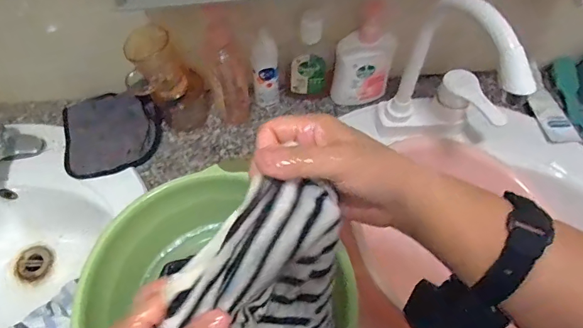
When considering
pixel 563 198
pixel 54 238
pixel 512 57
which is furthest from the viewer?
pixel 54 238

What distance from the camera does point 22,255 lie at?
73.5cm

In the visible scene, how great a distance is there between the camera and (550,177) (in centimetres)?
66.3

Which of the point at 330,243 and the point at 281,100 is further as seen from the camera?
the point at 281,100

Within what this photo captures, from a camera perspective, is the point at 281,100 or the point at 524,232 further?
the point at 281,100

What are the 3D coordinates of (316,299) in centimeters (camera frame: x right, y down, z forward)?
(1.9, 11.0, 32.9)

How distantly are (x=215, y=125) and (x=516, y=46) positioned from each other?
18.31 inches

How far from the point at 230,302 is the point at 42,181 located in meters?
0.543

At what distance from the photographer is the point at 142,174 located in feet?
2.181

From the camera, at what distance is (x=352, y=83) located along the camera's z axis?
2.247ft

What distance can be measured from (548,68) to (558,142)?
16.5 cm

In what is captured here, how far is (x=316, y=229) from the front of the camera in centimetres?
29.5

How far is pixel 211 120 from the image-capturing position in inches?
28.56

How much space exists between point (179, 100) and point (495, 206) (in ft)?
1.677

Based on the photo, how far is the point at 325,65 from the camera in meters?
0.684

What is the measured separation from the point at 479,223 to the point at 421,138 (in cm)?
41.8

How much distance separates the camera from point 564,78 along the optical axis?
755mm

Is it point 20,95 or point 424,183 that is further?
point 20,95

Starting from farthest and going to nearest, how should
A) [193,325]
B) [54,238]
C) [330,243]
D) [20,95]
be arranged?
[20,95], [54,238], [330,243], [193,325]

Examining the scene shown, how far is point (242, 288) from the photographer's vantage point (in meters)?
0.282

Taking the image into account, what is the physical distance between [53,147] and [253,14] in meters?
0.414

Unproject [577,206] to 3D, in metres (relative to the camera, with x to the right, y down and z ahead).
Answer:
(0.430, 0.065, 0.654)

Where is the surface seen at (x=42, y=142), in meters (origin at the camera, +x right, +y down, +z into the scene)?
(-0.438, -0.038, 0.683)
